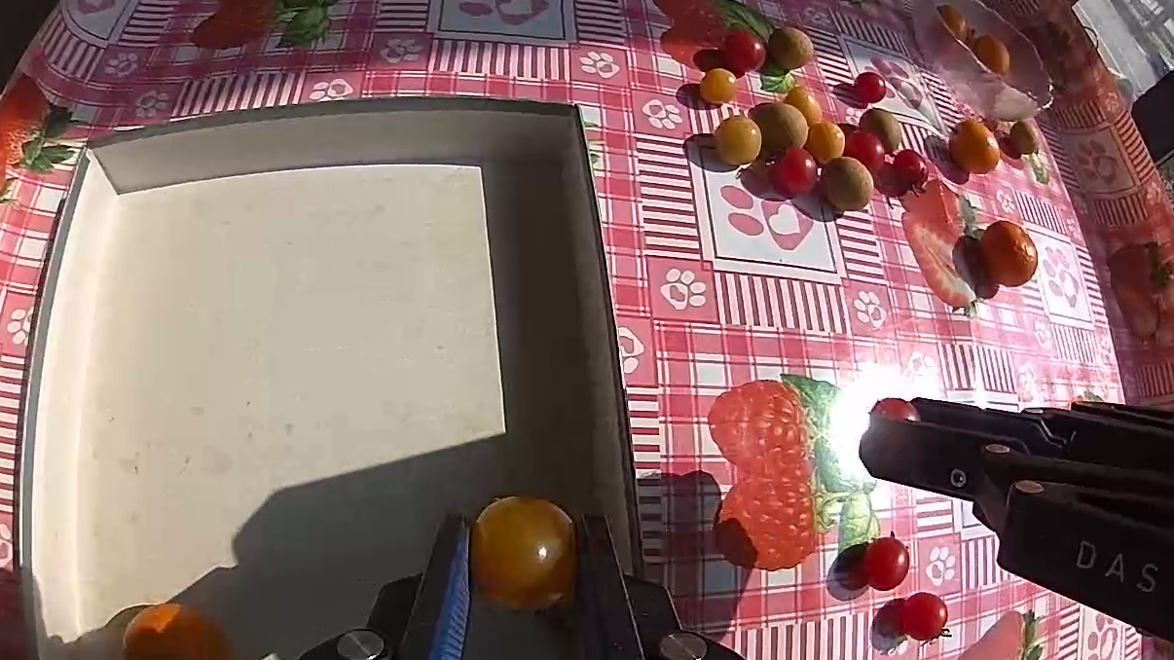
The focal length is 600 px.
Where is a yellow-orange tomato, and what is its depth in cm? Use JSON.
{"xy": [521, 540], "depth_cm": 11.4}
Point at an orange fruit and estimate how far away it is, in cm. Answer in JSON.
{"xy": [1008, 250], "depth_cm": 24.7}
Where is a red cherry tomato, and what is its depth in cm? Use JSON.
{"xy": [921, 611], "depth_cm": 20.3}
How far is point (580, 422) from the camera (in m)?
0.218
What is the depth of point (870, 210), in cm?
27.1
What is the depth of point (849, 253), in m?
0.260
